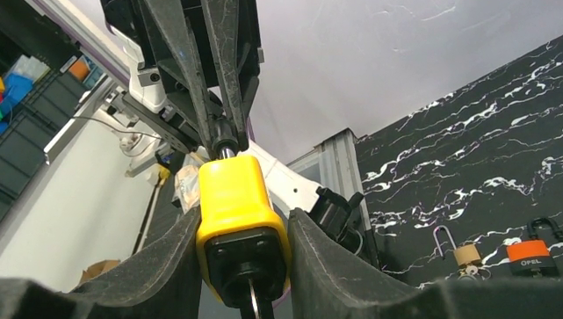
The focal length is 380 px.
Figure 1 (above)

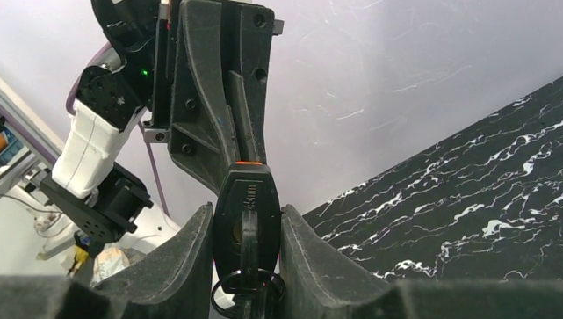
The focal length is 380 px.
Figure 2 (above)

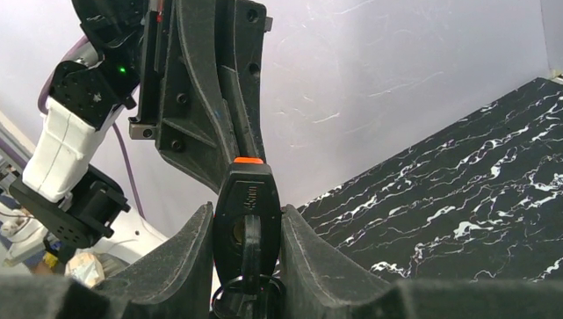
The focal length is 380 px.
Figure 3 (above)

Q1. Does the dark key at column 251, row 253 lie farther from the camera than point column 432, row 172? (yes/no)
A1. No.

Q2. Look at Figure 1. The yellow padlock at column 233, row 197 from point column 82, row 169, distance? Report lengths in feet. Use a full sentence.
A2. The real-world distance between the yellow padlock at column 233, row 197 and point column 82, row 169 is approximately 9.3 ft.

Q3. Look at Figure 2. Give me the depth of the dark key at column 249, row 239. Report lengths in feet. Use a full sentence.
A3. From the lens, the dark key at column 249, row 239 is about 0.4 ft away.

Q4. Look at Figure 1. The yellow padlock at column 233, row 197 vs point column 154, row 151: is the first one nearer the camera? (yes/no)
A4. Yes.

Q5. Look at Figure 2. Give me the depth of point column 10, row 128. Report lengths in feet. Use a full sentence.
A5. Relative to the camera, point column 10, row 128 sits at a depth of 2.2 ft.

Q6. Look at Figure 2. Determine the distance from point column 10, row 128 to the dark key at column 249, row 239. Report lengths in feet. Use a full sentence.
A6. The distance of point column 10, row 128 from the dark key at column 249, row 239 is about 2.5 ft.

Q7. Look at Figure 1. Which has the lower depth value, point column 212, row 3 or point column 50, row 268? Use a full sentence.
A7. From the camera's viewpoint, the closer of point column 212, row 3 and point column 50, row 268 is point column 212, row 3.

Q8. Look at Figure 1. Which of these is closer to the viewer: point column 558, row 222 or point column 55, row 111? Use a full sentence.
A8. From the camera's viewpoint, the closer of point column 558, row 222 and point column 55, row 111 is point column 558, row 222.

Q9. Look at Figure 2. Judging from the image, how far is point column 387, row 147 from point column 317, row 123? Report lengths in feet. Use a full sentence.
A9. The distance of point column 387, row 147 from point column 317, row 123 is about 0.6 ft.

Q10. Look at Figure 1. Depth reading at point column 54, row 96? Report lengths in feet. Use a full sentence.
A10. Point column 54, row 96 lies at roughly 8.7 ft from the camera.

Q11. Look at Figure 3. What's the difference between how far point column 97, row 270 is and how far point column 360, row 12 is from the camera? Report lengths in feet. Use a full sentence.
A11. The extra depth of point column 97, row 270 over point column 360, row 12 is 0.7 ft.

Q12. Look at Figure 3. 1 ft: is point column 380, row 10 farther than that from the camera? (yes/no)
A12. Yes.

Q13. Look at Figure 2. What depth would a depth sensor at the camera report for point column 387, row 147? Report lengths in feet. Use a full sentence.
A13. The camera is separated from point column 387, row 147 by 2.9 ft.

